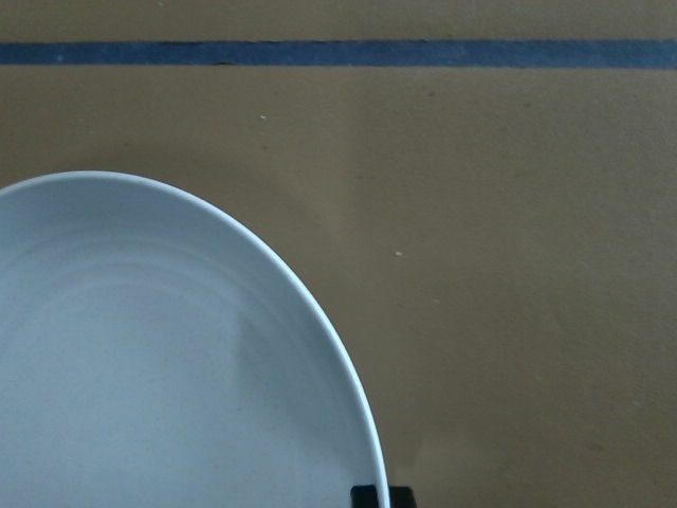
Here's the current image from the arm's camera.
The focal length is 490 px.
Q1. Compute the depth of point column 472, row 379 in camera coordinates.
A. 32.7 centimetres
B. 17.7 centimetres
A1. B.

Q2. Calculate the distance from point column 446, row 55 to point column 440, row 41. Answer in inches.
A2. 0.2 inches

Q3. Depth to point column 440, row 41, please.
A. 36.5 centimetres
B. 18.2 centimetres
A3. B.

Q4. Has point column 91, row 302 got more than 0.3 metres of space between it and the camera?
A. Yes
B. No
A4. B.

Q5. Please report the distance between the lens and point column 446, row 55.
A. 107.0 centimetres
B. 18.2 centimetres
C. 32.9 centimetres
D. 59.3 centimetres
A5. B.

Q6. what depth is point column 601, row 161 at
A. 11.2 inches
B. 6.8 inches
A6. B.

